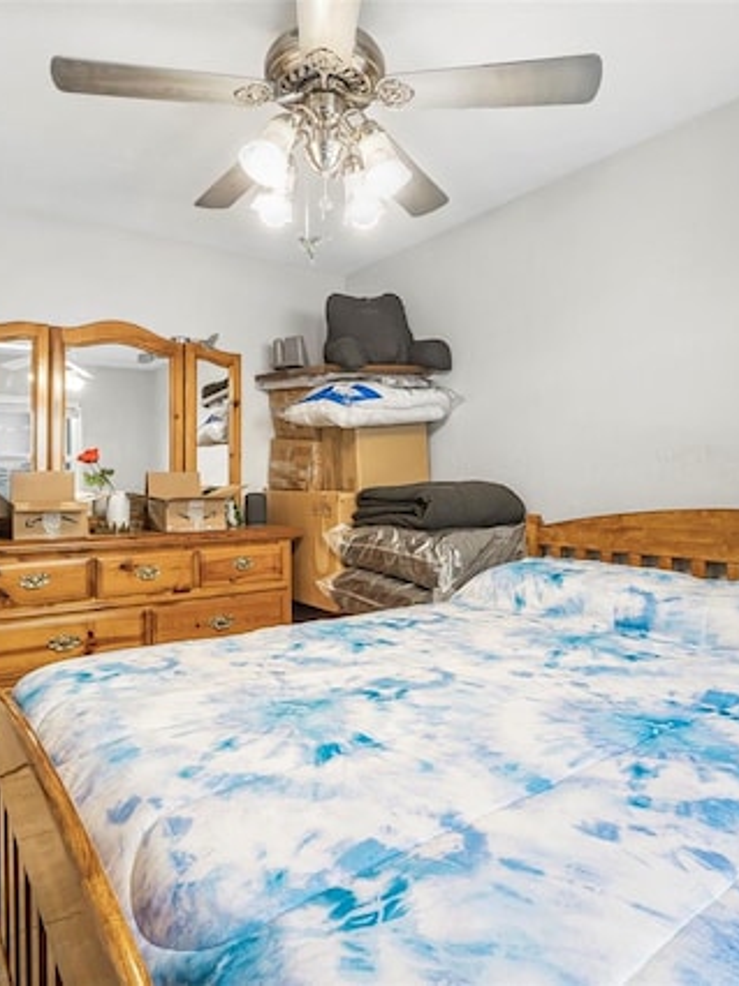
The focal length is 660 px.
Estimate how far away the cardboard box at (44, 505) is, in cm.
271.7
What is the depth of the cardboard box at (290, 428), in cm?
355.7
